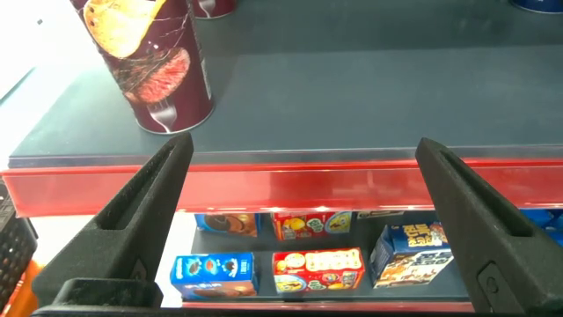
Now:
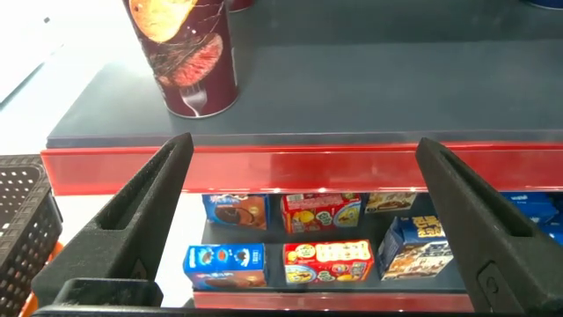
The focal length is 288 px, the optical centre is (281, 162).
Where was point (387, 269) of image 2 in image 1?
[379, 278]
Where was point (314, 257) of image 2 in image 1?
[304, 267]
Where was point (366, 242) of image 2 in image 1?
[357, 250]
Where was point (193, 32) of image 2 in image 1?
[156, 47]
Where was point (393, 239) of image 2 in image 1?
[384, 249]
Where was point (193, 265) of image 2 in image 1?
[180, 276]
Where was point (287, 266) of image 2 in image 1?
[276, 276]
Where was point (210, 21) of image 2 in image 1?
[173, 35]
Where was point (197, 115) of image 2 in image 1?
[168, 131]
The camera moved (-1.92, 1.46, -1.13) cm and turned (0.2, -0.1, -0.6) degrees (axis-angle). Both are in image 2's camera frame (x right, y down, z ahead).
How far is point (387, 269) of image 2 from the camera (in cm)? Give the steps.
Same point in image 1: (379, 278)
Lens distortion: small
Corrected for the turn = (379, 278) rotated by (-0.2, 0.1, 0.6) degrees = (378, 280)
Disparity in y = 280 − 269 = 11 px
Pixels from centre = 280 − 162 = 118 px
Depth = (focal length × move down − pixels from centre × move ahead) / disparity = (288 × 1.46 − 118 × (-1.13)) / 11 = (420.48 − (-133.34)) / 11 = 553.82 / 11 = 50.3 cm
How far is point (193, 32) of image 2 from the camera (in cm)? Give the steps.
Same point in image 1: (156, 47)
Lens distortion: small
Corrected for the turn = (156, 47) rotated by (-0.2, 0.1, 0.6) degrees = (158, 47)
Disparity in x = 158 − 193 = -35 px
Pixels from centre = 158 − 281 = -123 px
Depth = (focal length × move right − pixels from centre × move ahead) / disparity = (288 × (-1.92) − (-123) × (-1.13)) / (-35) = (-552.96 − 138.99) / (-35) = -691.95 / (-35) = 19.8 cm
